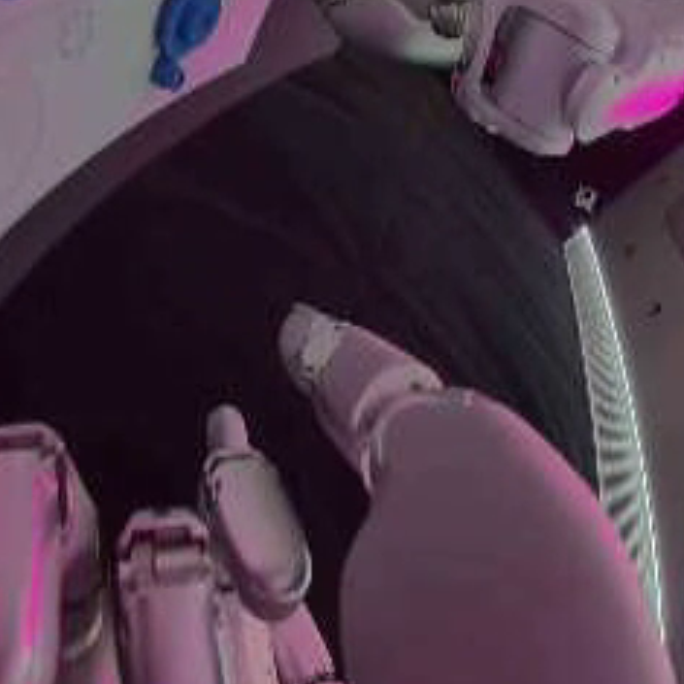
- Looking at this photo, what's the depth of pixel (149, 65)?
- ~25 cm
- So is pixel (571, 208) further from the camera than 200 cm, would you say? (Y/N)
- Y
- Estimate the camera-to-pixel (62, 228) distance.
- ~27 cm
